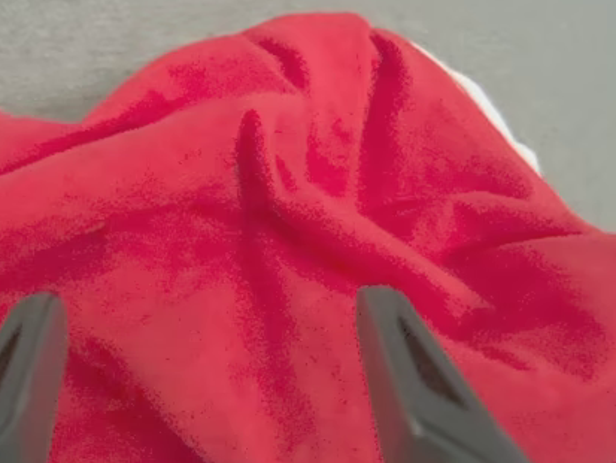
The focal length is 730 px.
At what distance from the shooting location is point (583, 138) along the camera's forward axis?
406mm

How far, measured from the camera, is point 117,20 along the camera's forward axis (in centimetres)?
25.9

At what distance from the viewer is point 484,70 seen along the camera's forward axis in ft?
1.24

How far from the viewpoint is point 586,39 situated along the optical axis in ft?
1.61

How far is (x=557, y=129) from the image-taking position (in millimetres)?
393

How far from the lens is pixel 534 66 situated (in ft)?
1.38

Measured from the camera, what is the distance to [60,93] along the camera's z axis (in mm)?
226

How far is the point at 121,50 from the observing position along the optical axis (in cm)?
25.1
